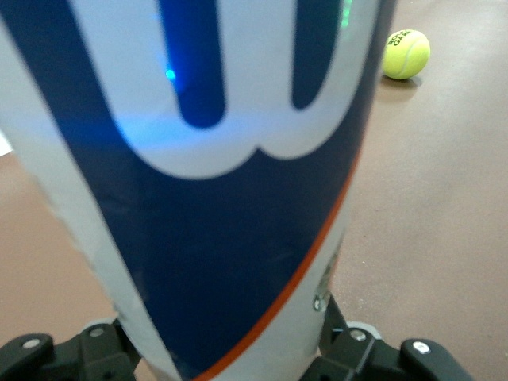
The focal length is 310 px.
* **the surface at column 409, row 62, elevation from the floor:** 0.033 meters
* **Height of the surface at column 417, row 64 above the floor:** 0.029 meters
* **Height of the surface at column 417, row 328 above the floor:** 0.000 meters
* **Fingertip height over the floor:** 0.032 meters
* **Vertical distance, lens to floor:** 0.186 meters
